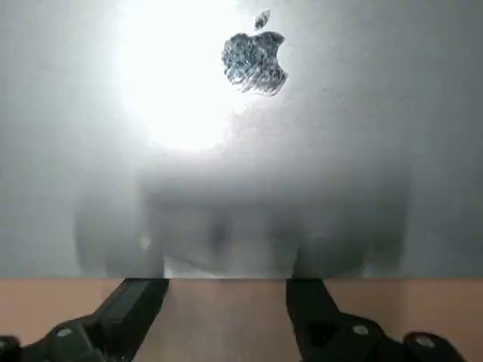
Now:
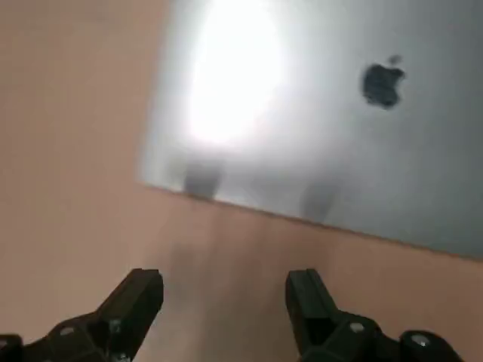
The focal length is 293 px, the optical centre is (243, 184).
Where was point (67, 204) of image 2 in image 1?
out of view
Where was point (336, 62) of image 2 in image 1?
out of view
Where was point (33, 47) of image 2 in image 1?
out of view
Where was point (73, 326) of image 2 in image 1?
on the gripper
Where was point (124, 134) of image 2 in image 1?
out of view
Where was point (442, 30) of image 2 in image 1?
out of view
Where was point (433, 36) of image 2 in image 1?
out of view
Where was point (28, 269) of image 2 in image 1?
out of view
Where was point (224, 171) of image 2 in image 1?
out of view
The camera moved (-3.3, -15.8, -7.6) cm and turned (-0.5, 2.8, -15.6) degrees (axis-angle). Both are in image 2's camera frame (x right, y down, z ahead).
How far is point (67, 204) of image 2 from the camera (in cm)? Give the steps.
Same point in image 1: out of view, so can't triangulate
Estimated depth ≈ 20.9 cm
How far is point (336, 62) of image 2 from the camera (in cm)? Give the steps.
Same point in image 1: out of view, so can't triangulate
Estimated depth ≈ 19.7 cm
